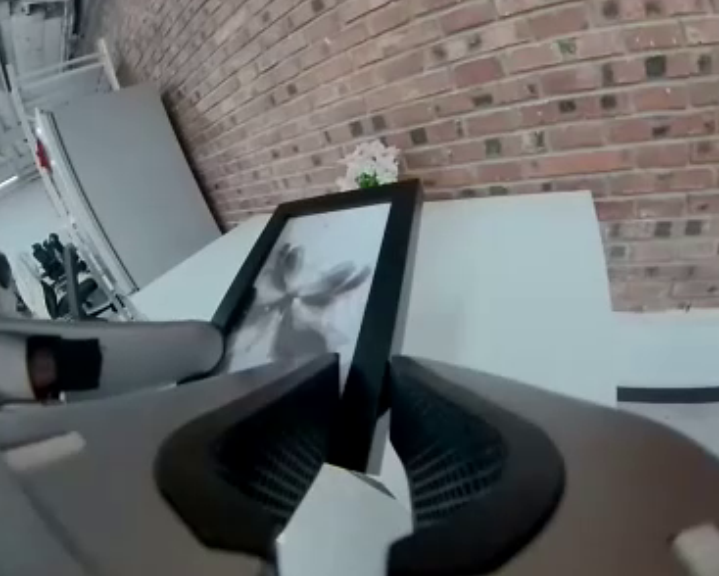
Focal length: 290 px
(1) How far is the point at (459, 324) from me, looking through this camera?
[A] 77.7 cm [B] 37.5 cm [C] 18.1 cm [D] 8.7 cm
Solution: [B] 37.5 cm
(2) quick q: the point at (263, 157) under 40 cm from the cam?
[A] Yes [B] No
Solution: [B] No
(3) From where the camera stands, is the point at (157, 253) or the point at (479, 44) closer?
[A] the point at (479, 44) [B] the point at (157, 253)
Solution: [A] the point at (479, 44)
(4) Which is at less depth: the point at (573, 126) or the point at (502, 28)?
[A] the point at (502, 28) [B] the point at (573, 126)
Solution: [A] the point at (502, 28)
(5) Need depth of the point at (371, 16) from the camera.
[A] 48.7 cm [B] 32.3 cm
Solution: [A] 48.7 cm
(6) How far would I have to move to get from the point at (157, 253) to the point at (459, 324) in a straight line?
[A] 84.9 cm [B] 37.0 cm [C] 56.0 cm [D] 128.6 cm
Solution: [D] 128.6 cm
